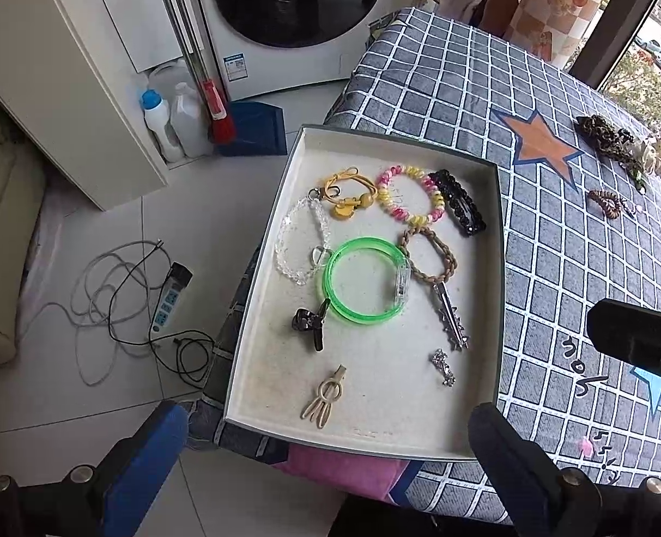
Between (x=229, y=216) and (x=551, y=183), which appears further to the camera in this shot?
(x=229, y=216)

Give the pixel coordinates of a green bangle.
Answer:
(364, 284)

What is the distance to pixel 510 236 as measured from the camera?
1.080ft

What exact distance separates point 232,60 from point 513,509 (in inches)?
48.77

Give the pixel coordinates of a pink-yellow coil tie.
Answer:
(410, 195)

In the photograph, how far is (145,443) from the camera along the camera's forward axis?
0.244ft

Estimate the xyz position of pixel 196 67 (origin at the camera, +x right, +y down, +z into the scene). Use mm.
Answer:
(-377, -592, 790)

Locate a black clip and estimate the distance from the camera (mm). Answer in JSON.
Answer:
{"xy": [458, 202], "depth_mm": 325}

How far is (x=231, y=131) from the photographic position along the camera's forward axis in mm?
941

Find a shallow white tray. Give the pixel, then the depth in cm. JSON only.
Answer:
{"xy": [490, 284], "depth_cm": 29.3}

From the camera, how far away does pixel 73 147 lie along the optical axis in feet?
2.324

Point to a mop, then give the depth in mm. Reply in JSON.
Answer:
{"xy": [192, 44], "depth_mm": 711}

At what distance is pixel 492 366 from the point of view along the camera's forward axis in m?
0.253

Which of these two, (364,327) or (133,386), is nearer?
(364,327)

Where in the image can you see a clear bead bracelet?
[298,240]

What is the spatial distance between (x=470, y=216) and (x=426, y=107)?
0.178 m

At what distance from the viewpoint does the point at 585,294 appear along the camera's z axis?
307mm

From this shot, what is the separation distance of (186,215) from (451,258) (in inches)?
35.52

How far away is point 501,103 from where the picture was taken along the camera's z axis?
416 millimetres

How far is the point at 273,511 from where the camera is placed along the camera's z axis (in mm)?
684

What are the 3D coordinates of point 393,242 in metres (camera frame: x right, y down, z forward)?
(0.060, -0.026, 0.317)

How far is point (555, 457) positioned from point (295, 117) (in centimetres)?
122.9

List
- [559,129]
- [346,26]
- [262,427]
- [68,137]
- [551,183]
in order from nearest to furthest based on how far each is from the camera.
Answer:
[262,427] < [551,183] < [559,129] < [68,137] < [346,26]
